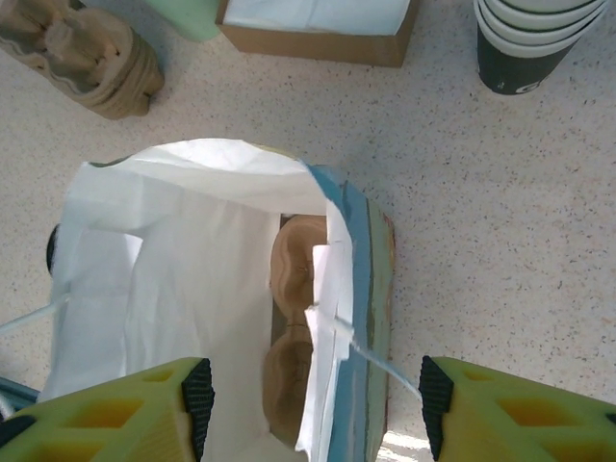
the spot at pixel <401, 294> to the carrier at pixel <294, 265> dist (cm): 11.3
the paper cups at pixel <539, 38> z-depth (cm): 25.7
the spot at pixel <491, 92> / the stacked cups at pixel <524, 85> distance (cm): 4.2
3D distance between the bag at pixel <192, 279> and the paper cups at pixel <539, 38> (cm): 29.5
measured distance the spot at pixel <135, 320> to the spot at pixel <500, 326> (cm): 31.1
distance the spot at pixel <274, 329> to the spot at pixel <383, 102> (cm): 26.8
